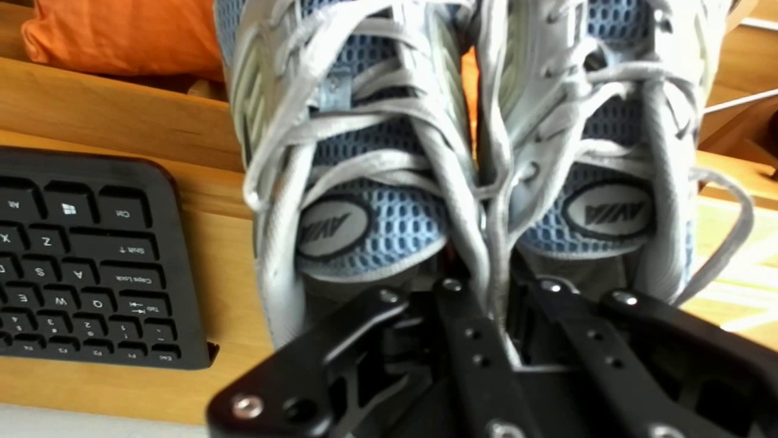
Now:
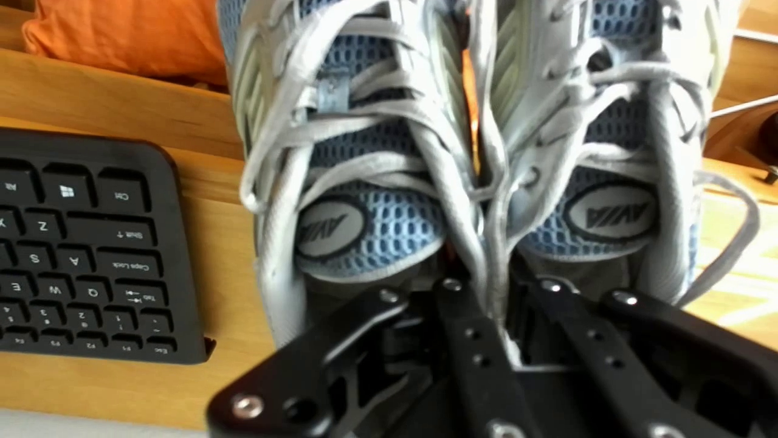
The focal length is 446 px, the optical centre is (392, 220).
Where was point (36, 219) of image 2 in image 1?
[40, 235]
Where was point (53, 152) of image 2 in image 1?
[54, 171]
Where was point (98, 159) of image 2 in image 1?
[98, 177]
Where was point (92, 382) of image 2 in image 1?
[100, 382]
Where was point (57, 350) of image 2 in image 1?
[65, 356]
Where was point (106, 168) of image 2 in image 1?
[106, 186]
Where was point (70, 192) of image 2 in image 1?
[72, 210]
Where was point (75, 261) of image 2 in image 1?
[79, 275]
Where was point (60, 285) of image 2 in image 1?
[66, 297]
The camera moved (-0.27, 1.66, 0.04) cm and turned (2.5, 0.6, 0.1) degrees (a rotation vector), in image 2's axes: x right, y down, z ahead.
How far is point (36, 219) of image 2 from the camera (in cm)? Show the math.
In image 1: (40, 235)
Lens distortion: small
Corrected for the turn = (40, 235) rotated by (-2.5, -0.6, -0.1) degrees = (32, 255)
Shift in y = 255 − 219 = 36 px
Pixels from centre = 255 − 220 = 35 px
Depth = (focal length × move down − pixels from centre × move ahead) ÷ shift = (446 × 1.66 − 35 × 0.04) ÷ 36 = (740.36 − 1.4) ÷ 36 = 738.96 ÷ 36 = 20.5 cm
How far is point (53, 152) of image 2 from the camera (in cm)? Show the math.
In image 1: (54, 171)
Lens distortion: small
Corrected for the turn = (54, 171) rotated by (-2.5, -0.6, -0.1) degrees = (48, 191)
Shift in y = 191 − 152 = 39 px
Pixels from centre = 191 − 220 = -29 px
Depth = (focal length × move down − pixels from centre × move ahead) ÷ shift = (446 × 1.66 − (-29) × 0.04) ÷ 39 = (740.36 − (-1.16)) ÷ 39 = 741.52 ÷ 39 = 19.0 cm
